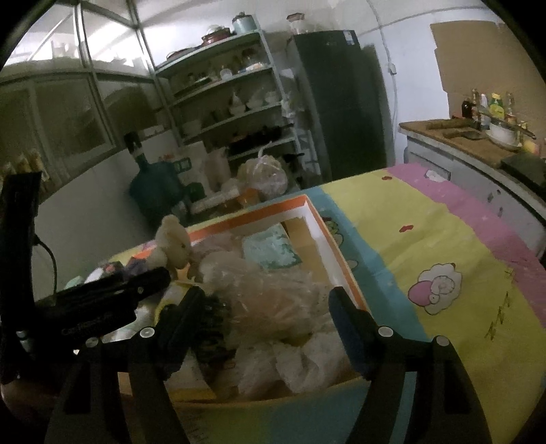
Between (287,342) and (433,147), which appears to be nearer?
(287,342)

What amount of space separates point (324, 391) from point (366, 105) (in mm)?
1932

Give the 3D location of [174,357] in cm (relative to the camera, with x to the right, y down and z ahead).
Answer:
(-3.7, 4.8, 6.6)

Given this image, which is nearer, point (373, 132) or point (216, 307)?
point (216, 307)

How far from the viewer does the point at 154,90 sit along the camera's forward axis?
1.49 meters

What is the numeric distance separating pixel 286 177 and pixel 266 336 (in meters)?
0.91

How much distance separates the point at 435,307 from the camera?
12.4cm

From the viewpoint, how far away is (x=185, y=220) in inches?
37.19

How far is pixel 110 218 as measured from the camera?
2.291 ft

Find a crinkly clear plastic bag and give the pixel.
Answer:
(273,301)

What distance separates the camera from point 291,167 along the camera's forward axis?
6.043 ft

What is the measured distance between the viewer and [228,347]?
14.5 centimetres

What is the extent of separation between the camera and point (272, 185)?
0.96 metres

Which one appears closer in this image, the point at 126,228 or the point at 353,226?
the point at 353,226

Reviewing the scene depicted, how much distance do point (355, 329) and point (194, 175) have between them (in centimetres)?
127.3

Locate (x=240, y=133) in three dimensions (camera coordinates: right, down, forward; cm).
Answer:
(-27.7, -96.4, 185.2)

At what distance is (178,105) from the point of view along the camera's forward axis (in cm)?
150.5

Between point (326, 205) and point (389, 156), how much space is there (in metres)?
1.92
